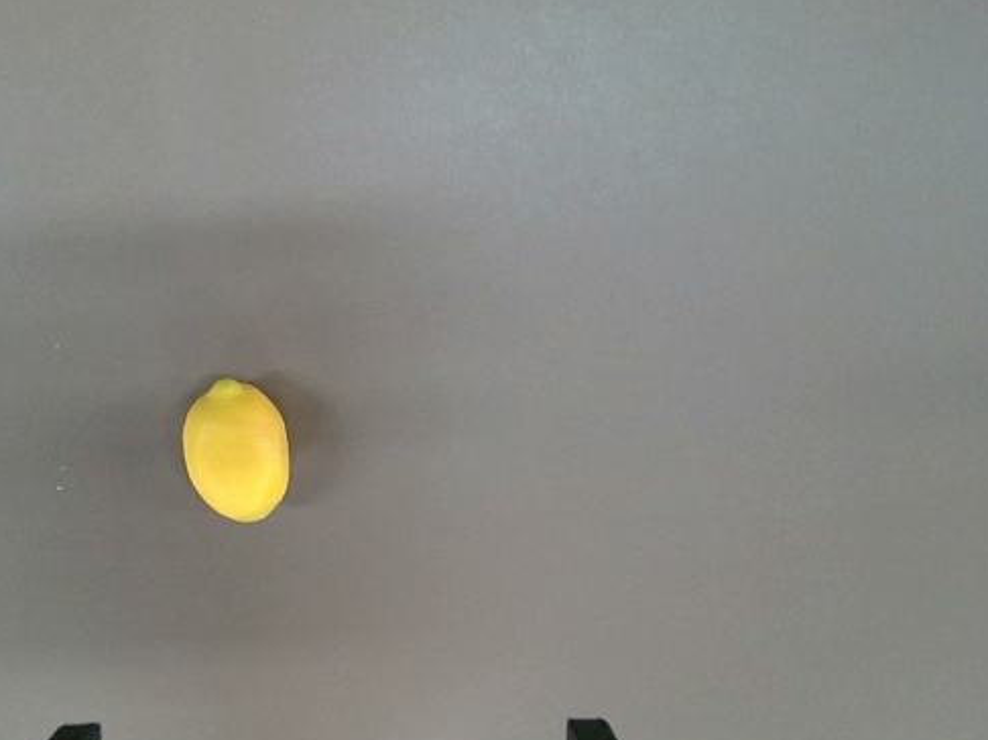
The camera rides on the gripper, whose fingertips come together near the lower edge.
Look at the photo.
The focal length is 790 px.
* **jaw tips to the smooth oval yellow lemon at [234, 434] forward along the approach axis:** 0.308 m
